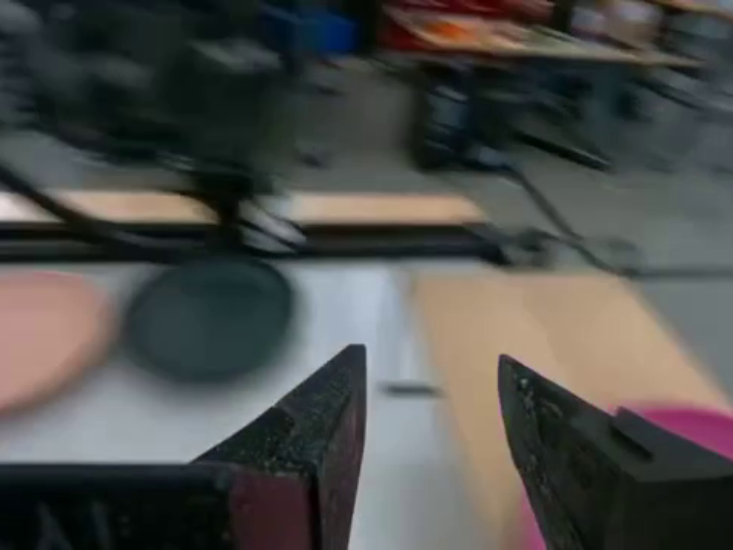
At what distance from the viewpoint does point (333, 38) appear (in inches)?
137.86

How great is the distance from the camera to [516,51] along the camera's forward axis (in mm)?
2439

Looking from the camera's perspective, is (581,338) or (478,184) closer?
(581,338)

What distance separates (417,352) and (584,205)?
7.461 feet

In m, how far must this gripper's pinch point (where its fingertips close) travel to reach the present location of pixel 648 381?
0.280

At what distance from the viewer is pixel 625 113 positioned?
137.20 inches

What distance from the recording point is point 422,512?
383 mm

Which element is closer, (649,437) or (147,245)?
(649,437)

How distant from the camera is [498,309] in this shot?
370mm

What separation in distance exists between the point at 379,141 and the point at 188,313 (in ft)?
8.283

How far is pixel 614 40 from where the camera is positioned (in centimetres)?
274.7

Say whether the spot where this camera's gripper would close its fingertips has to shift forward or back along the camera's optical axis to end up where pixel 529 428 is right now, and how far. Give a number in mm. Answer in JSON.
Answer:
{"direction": "back", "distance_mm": 23}

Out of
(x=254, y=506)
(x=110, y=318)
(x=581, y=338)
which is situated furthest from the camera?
(x=110, y=318)

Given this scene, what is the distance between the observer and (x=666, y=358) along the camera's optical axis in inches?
13.37

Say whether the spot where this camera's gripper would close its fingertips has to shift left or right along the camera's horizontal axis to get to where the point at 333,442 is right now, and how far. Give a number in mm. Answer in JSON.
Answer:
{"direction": "left", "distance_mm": 18}

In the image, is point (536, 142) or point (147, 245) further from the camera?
point (536, 142)

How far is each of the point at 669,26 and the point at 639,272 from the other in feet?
5.505

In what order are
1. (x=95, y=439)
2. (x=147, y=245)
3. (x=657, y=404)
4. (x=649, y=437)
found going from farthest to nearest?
(x=147, y=245) → (x=95, y=439) → (x=657, y=404) → (x=649, y=437)

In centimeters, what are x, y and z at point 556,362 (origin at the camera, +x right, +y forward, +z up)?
(12.8, 32.9, -5.9)

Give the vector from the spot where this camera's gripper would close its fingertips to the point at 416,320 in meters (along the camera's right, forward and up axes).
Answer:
(0.022, 0.247, -0.013)

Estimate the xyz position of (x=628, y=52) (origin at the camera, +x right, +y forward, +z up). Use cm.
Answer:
(140.9, 261.3, 119.6)

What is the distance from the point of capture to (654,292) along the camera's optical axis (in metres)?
1.976

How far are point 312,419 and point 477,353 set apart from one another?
0.902 ft

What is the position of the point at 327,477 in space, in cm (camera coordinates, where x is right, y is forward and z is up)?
(-0.5, 6.7, -2.7)

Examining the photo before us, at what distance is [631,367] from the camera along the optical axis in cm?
33.1

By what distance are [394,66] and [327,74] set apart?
53.6 centimetres

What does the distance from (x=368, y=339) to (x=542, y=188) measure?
230.6 centimetres
